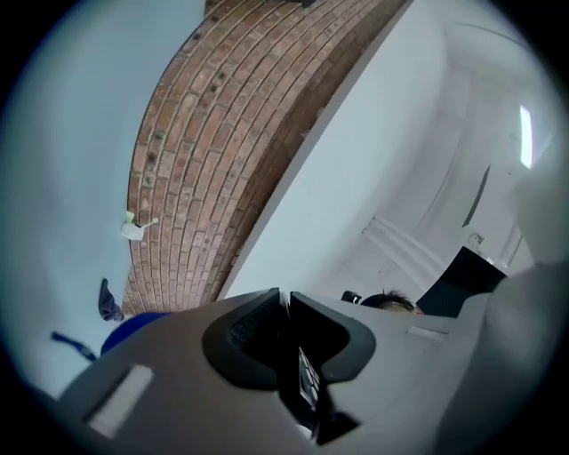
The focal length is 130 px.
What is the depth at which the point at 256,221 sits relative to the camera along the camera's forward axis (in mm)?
840

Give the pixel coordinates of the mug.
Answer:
[133, 230]

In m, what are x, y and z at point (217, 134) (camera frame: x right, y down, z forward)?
(-0.275, -0.375, 0.458)

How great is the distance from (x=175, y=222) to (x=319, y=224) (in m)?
0.894

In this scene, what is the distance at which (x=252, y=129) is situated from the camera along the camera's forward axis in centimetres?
51.2

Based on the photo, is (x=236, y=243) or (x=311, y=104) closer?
(x=311, y=104)

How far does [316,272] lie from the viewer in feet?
5.182

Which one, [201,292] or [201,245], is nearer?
[201,245]

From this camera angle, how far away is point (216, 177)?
1.856ft

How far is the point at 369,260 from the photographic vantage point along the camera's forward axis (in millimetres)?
1598

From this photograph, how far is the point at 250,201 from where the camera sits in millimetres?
735

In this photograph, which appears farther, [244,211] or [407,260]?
[407,260]

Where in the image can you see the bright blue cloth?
(133, 324)

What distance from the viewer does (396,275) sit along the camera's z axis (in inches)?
52.73

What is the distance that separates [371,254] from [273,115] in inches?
72.96

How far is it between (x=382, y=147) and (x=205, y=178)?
1.166 m

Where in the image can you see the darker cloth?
(108, 302)

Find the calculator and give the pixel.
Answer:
[306,381]

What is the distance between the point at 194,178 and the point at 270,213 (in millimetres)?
405

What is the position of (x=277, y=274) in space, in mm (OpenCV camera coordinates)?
(-56, 419, 1117)

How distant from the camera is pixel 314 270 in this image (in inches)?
59.07
